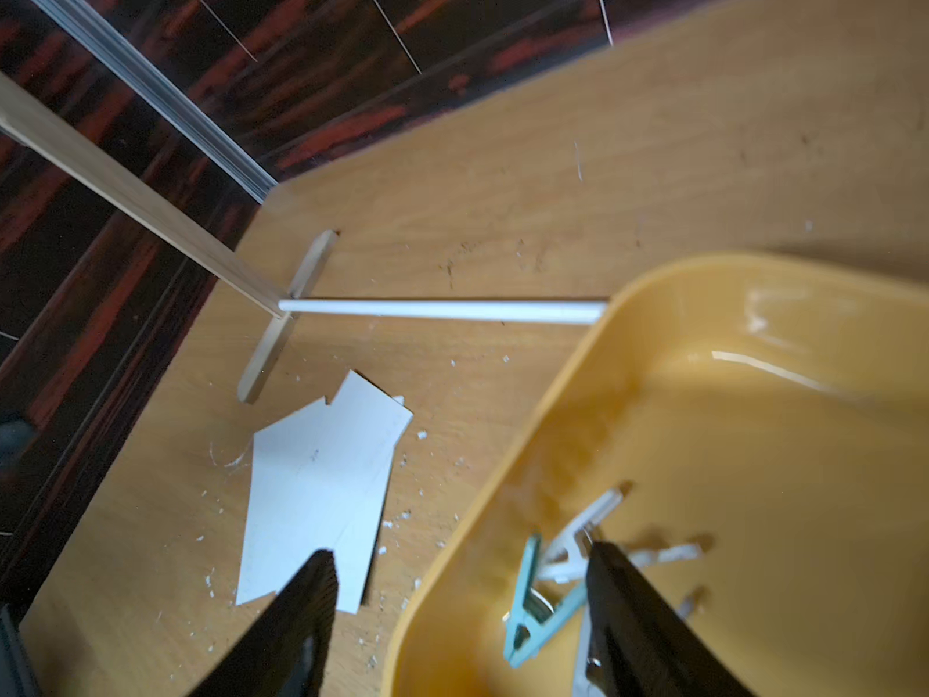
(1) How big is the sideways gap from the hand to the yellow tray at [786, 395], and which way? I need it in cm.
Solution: About 15.3 centimetres right, I think.
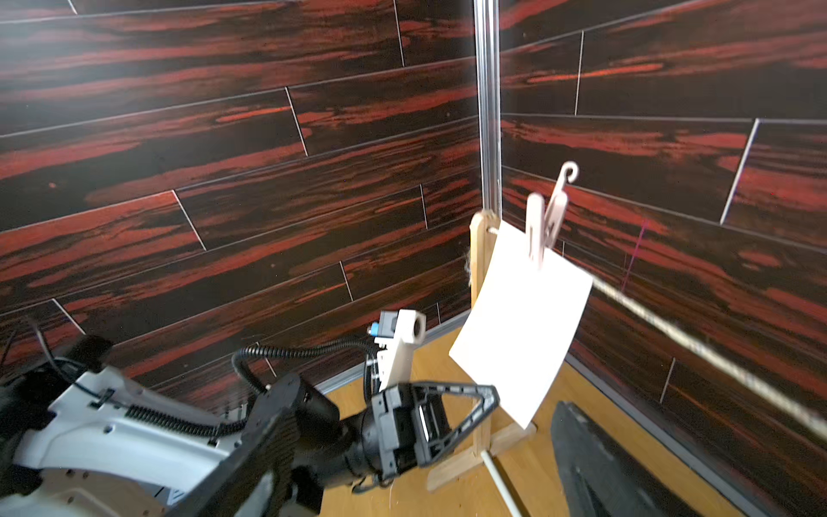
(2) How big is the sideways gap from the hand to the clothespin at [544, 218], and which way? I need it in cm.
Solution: About 9.3 centimetres right, I think.
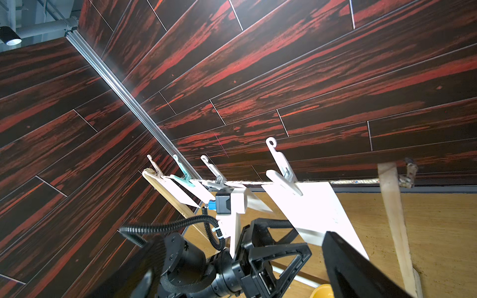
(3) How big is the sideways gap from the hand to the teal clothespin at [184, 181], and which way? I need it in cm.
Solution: About 12.8 centimetres left, I think.
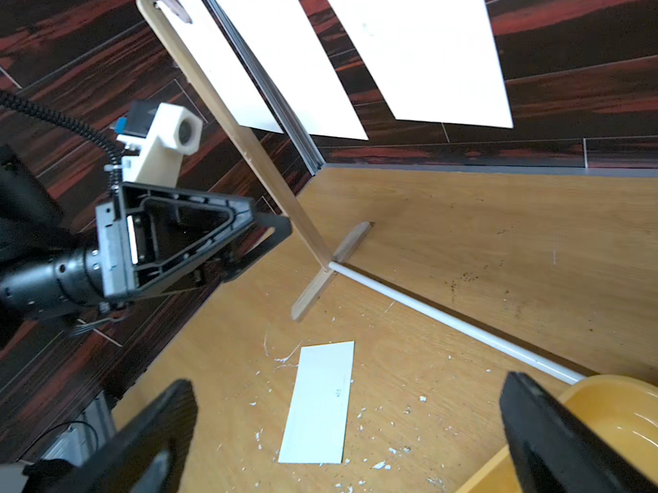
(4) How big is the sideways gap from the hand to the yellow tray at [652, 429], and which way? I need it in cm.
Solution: About 25.7 centimetres right, I think.
